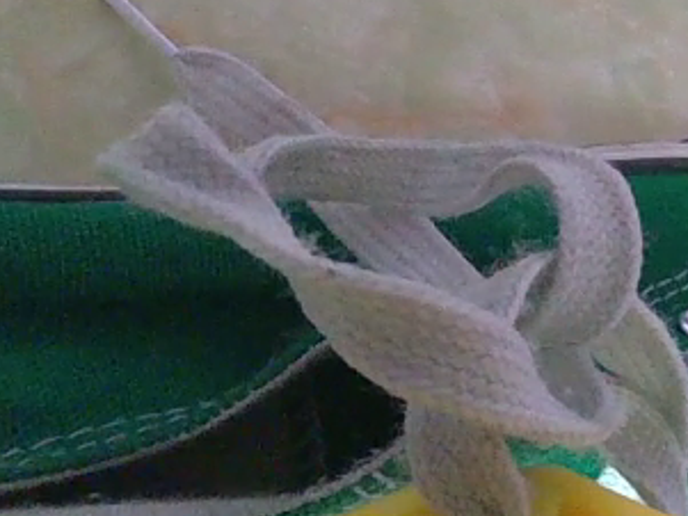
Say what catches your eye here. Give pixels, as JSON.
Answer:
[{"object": "white laces", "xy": [449, 323]}]

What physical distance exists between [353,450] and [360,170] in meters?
0.043

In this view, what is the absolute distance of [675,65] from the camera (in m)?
0.199

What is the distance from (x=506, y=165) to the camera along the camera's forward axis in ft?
0.283

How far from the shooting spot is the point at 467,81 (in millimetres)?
178

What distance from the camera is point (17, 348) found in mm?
109

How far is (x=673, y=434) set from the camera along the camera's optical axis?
101 mm

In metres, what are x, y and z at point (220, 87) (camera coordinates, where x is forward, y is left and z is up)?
(0.156, 0.021, 0.029)

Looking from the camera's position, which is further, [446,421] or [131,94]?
[131,94]

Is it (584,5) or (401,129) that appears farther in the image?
(584,5)

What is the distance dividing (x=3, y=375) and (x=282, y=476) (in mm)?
34

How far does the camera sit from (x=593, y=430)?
0.253 ft

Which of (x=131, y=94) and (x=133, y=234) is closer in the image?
(x=133, y=234)

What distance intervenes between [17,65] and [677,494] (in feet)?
0.382

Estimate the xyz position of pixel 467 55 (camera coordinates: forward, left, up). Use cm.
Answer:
(17.8, -2.5, 4.1)

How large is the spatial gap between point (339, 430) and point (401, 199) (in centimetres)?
3.8

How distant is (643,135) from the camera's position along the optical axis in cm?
19.3

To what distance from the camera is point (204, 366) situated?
4.58 inches
